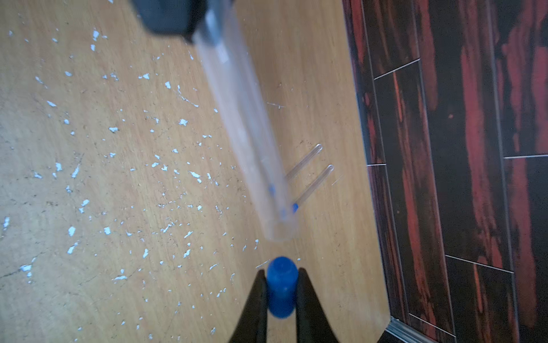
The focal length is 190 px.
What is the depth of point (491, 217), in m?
0.401
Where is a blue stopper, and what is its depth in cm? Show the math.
Pixel: (282, 273)
Endpoints: (267, 286), (295, 288)
Size in pixels = sqrt((295 - 267)^2 + (288 - 286)^2) = 28 px
Real size: about 1.2 cm
Depth = focal length * real size / size in pixels = 190 * 1.2 / 28 = 8.1 cm
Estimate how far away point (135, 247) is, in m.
0.242
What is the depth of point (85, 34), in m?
0.225
